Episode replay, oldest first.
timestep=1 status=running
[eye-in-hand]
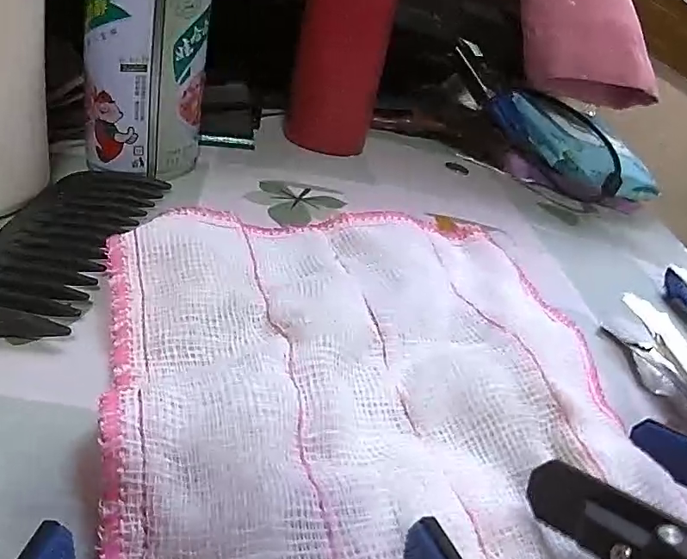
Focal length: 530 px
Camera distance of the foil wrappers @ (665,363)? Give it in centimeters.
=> The camera is 22.2 centimetres from the foil wrappers @ (665,363).
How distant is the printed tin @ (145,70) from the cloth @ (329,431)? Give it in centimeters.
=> ~19.2 centimetres
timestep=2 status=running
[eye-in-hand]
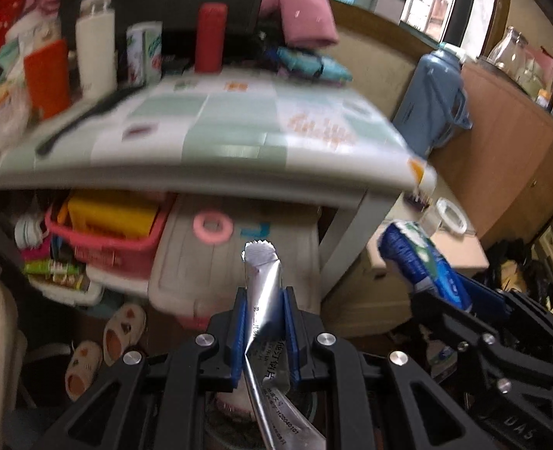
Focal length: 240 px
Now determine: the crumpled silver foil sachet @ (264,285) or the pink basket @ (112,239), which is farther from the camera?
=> The pink basket is the farther one.
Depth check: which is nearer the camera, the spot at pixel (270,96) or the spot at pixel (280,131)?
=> It's the spot at pixel (280,131).
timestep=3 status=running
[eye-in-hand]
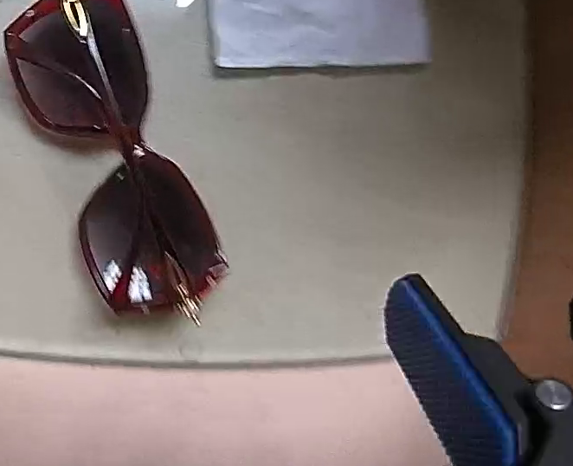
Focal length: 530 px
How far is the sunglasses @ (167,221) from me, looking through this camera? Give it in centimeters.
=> Its depth is about 21.5 centimetres.
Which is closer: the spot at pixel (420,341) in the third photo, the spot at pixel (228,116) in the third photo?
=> The spot at pixel (420,341) in the third photo is nearer.
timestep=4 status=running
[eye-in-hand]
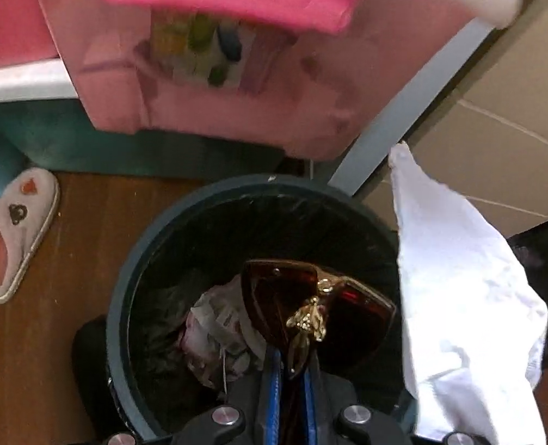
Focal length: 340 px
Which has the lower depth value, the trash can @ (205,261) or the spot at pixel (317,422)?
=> Closer: the spot at pixel (317,422)
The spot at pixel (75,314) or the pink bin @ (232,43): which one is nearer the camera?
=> It looks like the pink bin @ (232,43) is nearer.
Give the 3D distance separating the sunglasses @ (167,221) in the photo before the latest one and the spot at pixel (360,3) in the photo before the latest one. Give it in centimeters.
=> Around 15.1 centimetres, point to point.
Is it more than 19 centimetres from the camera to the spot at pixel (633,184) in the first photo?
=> Yes.
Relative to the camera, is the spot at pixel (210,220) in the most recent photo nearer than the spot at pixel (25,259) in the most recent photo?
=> Yes.
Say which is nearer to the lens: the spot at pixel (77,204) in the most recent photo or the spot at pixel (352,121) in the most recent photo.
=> The spot at pixel (352,121) in the most recent photo.
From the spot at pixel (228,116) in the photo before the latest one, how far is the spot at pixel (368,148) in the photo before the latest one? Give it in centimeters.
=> Somewhere around 7.9 centimetres.
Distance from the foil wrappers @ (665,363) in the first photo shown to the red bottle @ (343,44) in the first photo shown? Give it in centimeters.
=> About 25.2 centimetres, straight-line.
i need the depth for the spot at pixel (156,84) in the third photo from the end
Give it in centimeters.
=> Approximately 33.3 centimetres.
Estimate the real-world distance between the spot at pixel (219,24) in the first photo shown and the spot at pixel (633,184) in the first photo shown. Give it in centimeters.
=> About 36.2 centimetres, straight-line.
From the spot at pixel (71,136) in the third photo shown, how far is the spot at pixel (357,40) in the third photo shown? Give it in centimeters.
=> 15.1 centimetres or so.
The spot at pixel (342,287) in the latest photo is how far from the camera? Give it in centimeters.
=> I'd estimate 10.9 centimetres.
